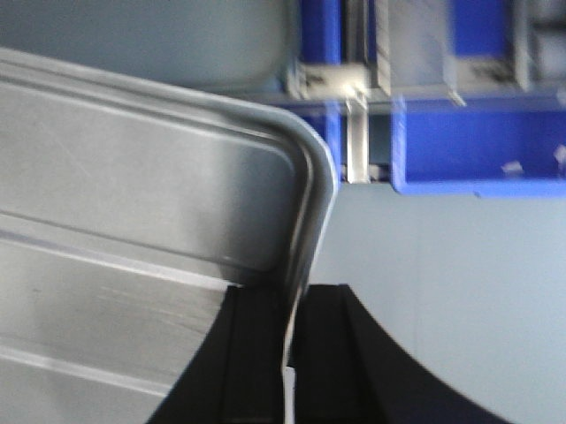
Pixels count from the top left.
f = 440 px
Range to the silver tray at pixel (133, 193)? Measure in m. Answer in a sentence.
The silver tray at pixel (133, 193) has a depth from the camera of 0.131 meters.

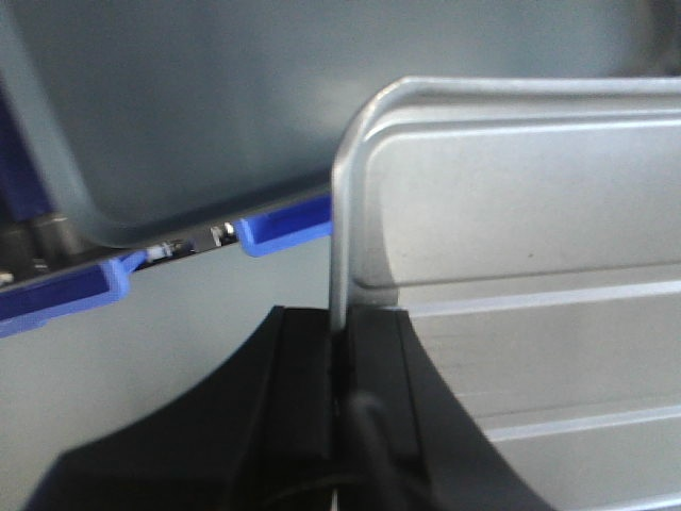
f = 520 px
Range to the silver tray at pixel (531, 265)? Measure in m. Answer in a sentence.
The silver tray at pixel (531, 265) has a depth from the camera of 0.151 meters.

